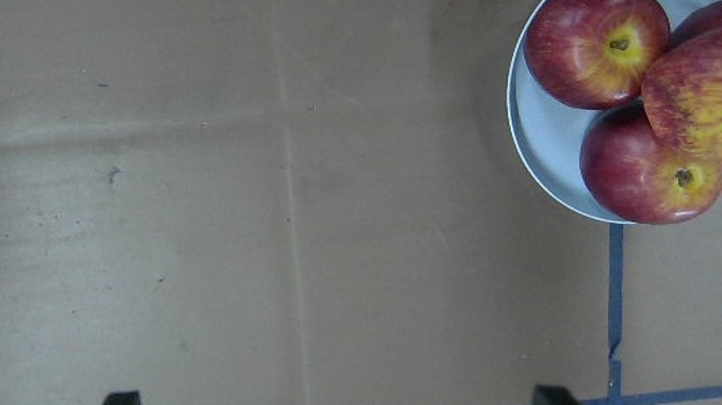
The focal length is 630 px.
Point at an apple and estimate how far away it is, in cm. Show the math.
Pixel: (599, 33)
Opposite edges: (541, 7), (644, 73)
Span in pixels = sqrt((644 - 541)^2 + (73 - 7)^2) = 122 px
True span: about 7.0 cm
Distance = focal length * true span / span in pixels = 630 * 7.0 / 122 = 36.1 cm
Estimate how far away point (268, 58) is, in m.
0.430
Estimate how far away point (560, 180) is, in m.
0.444
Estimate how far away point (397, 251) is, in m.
0.454
